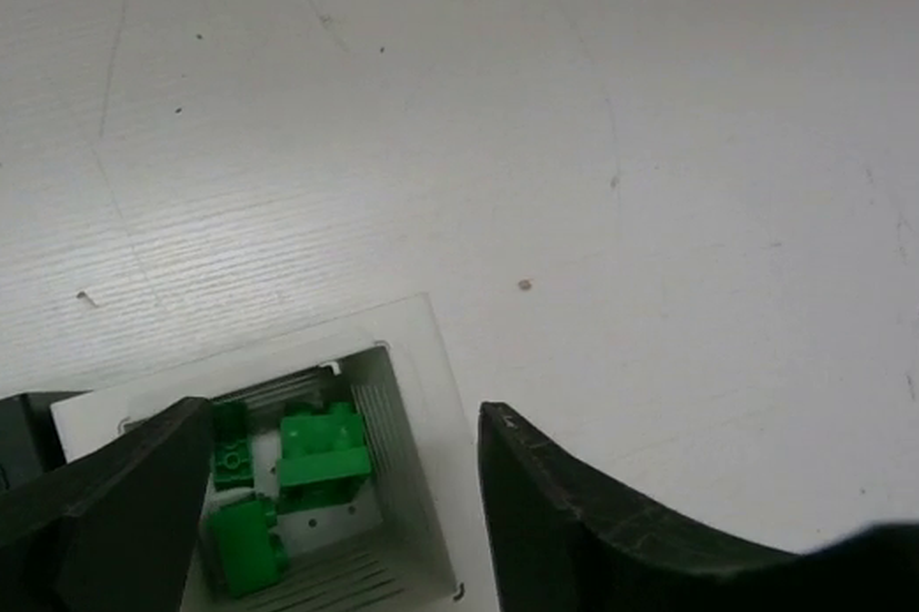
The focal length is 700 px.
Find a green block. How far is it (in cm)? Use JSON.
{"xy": [251, 552], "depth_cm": 26.0}
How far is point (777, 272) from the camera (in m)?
0.37
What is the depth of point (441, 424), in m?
0.20
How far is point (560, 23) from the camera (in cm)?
35.6
